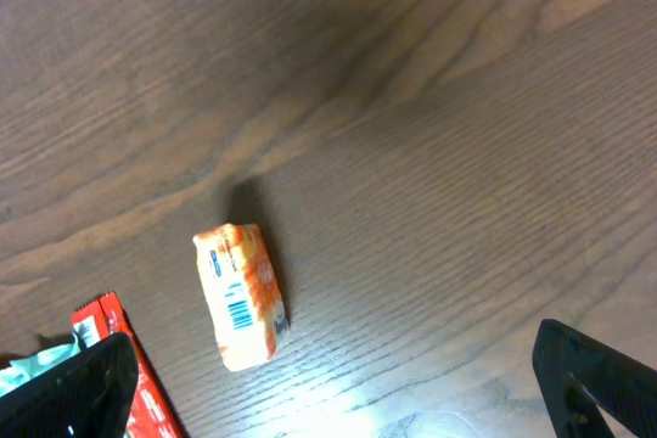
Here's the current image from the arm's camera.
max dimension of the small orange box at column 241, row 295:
75 millimeters.
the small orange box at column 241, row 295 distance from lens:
204 millimeters.
